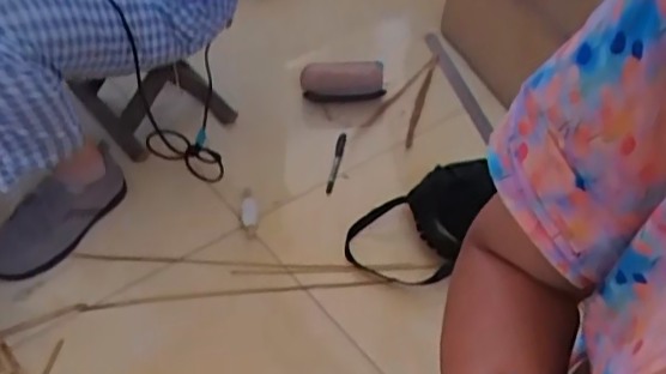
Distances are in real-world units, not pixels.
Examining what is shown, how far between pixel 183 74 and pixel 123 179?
0.20 m

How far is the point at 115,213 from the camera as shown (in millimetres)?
1043

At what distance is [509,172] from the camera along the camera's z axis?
1.058 ft

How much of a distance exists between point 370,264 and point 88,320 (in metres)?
0.40

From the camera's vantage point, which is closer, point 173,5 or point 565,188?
point 565,188

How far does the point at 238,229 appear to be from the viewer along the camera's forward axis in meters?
1.04

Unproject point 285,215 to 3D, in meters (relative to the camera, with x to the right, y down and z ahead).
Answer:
(-0.075, 0.045, 1.083)

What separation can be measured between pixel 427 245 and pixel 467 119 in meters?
0.41

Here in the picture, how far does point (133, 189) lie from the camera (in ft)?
3.50

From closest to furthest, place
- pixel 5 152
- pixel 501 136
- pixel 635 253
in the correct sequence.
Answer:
pixel 635 253
pixel 501 136
pixel 5 152

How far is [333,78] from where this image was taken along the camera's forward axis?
4.229 feet

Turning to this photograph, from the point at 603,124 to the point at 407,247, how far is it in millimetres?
736

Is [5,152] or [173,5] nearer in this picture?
[5,152]

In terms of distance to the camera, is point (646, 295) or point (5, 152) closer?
point (646, 295)

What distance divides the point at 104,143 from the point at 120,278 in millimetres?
224

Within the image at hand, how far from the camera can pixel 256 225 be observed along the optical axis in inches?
41.28

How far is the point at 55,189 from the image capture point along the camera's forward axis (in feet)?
3.18

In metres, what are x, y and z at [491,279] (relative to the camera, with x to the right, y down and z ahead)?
(0.092, 0.054, 0.396)

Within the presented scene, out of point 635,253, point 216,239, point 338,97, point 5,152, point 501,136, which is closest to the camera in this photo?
point 635,253

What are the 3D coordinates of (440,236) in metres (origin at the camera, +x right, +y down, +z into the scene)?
(0.160, 0.074, 1.019)

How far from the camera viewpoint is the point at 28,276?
0.95 m

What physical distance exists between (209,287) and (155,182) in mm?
200

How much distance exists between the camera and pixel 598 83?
28.3 centimetres
